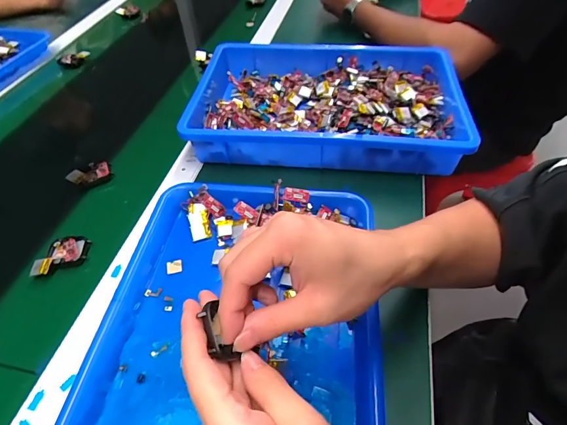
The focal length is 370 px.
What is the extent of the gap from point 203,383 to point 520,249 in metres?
0.273

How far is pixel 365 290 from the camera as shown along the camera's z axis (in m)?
0.226

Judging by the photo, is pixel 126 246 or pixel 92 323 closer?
pixel 92 323

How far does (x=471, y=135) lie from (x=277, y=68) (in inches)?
12.96

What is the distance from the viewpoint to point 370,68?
0.565 meters

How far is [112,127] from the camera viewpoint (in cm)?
141.0

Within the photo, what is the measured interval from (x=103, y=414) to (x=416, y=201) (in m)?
0.431

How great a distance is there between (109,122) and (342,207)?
48.08 inches

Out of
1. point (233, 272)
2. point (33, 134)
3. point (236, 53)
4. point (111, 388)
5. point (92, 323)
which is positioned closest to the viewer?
point (233, 272)

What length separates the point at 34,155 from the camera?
128.7 cm

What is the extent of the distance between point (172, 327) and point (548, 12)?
0.738m

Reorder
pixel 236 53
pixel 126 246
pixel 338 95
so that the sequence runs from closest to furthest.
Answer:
1. pixel 126 246
2. pixel 338 95
3. pixel 236 53

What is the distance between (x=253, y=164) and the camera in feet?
1.651

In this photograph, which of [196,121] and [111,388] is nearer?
[111,388]

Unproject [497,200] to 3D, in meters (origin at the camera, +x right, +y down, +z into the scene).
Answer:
(0.193, -0.011, 0.331)

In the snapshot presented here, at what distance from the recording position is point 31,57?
72.7 centimetres

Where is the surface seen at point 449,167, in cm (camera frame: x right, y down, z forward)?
(20.8, -5.7, 46.0)

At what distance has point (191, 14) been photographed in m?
1.276

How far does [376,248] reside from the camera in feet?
0.790

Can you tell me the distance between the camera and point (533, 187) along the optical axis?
1.056 ft

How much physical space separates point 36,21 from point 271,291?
39.96 inches

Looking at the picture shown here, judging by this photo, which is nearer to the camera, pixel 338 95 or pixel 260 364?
pixel 260 364

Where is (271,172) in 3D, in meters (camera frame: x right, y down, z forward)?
(-0.017, -0.055, 0.508)
